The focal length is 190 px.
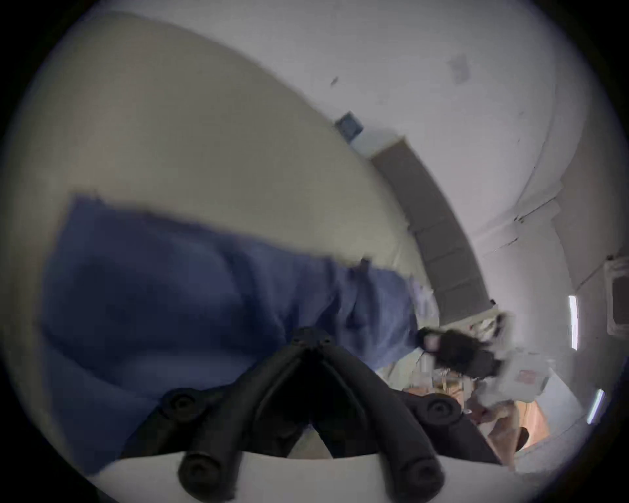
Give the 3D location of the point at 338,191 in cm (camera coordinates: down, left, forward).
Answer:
(-12.6, -4.8, 37.2)

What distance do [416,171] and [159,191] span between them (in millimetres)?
1153

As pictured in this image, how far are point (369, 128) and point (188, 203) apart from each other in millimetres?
1243

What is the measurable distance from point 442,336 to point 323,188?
0.969 feet

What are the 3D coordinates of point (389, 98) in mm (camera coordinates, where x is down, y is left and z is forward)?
(-907, -437, 786)

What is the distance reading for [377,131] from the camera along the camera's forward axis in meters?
1.019

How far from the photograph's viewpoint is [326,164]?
399 millimetres

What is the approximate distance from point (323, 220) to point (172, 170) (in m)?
0.205

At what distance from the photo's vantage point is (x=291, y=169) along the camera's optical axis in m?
0.258

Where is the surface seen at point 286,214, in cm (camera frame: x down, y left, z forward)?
(-4.3, 3.2, 20.6)

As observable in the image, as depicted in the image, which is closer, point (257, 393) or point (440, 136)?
point (257, 393)

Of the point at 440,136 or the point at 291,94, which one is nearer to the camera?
the point at 291,94

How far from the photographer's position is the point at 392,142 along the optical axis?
40.97 inches

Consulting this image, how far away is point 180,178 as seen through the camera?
0.374ft

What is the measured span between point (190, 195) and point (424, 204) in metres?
1.017

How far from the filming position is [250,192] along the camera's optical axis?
174 mm

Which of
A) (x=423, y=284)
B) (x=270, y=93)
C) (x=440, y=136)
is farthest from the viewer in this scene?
(x=440, y=136)

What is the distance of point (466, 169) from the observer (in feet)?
4.746

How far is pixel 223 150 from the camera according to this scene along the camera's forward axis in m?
0.164

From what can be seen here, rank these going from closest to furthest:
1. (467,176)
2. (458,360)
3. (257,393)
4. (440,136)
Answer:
(257,393) → (458,360) → (440,136) → (467,176)

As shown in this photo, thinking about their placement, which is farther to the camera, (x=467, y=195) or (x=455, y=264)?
(x=467, y=195)

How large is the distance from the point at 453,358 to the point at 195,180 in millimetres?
321

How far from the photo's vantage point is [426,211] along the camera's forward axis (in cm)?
83.9
